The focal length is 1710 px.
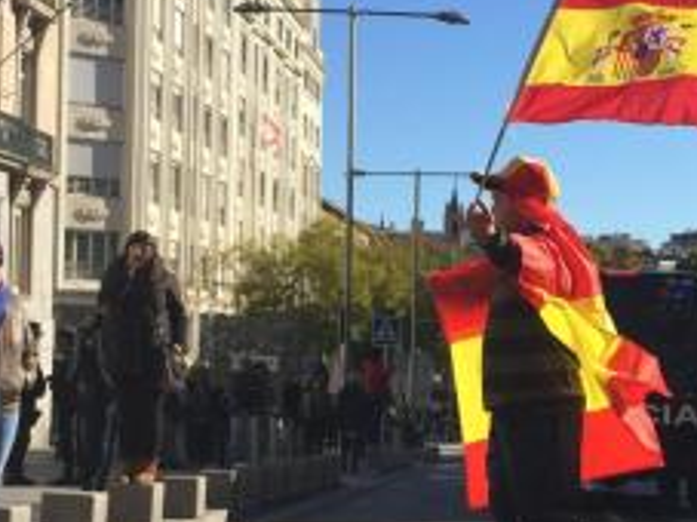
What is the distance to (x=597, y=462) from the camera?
6870 millimetres

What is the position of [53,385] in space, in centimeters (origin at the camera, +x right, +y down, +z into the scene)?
(-336, 144, 2027)

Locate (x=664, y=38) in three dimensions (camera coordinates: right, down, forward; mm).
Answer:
(2201, -1559, 11831)

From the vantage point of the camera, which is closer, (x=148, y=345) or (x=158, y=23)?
(x=148, y=345)

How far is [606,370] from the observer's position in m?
6.78

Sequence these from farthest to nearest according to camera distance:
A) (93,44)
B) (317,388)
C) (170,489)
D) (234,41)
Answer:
(234,41), (93,44), (317,388), (170,489)

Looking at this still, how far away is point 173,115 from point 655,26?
5545cm

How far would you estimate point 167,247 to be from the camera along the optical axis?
6587cm

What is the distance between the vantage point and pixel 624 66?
457 inches

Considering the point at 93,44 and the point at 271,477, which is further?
the point at 93,44

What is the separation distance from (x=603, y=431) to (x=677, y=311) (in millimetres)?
11231

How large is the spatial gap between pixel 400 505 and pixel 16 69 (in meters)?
26.7

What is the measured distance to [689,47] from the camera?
12.2 m

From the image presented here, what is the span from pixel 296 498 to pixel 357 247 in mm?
55302

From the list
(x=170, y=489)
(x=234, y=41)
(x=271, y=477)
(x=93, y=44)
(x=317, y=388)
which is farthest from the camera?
(x=234, y=41)

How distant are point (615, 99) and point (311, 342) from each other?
52591mm

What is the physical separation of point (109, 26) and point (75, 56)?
1.67m

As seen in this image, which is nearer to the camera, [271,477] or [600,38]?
[600,38]

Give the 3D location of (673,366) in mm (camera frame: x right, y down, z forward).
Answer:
(3345, 1091, 17396)

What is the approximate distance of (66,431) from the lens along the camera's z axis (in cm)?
2023

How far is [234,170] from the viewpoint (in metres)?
76.7

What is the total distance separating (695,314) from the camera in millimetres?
17903

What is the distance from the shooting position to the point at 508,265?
253 inches
